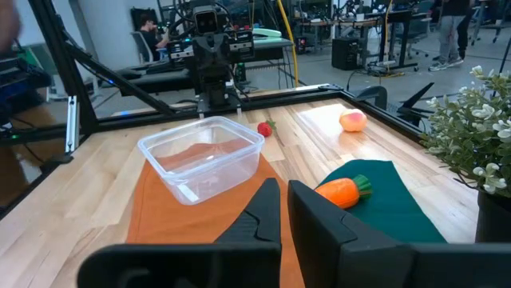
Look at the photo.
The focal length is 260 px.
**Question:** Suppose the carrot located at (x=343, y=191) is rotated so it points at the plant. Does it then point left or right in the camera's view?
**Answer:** right

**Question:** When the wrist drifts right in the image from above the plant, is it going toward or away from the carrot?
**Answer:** away from

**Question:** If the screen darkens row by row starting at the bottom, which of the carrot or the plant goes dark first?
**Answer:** the carrot

